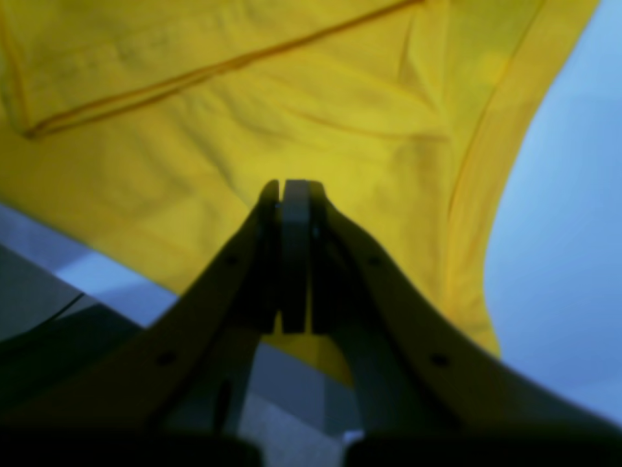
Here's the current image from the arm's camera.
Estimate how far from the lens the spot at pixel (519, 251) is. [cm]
14.8 cm.
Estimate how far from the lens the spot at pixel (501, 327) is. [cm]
15.0 cm.
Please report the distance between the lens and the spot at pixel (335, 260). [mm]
89 mm.
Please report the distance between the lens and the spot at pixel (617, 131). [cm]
13.8 cm.
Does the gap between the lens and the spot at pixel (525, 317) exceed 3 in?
Yes.
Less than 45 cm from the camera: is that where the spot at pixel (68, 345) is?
Yes.
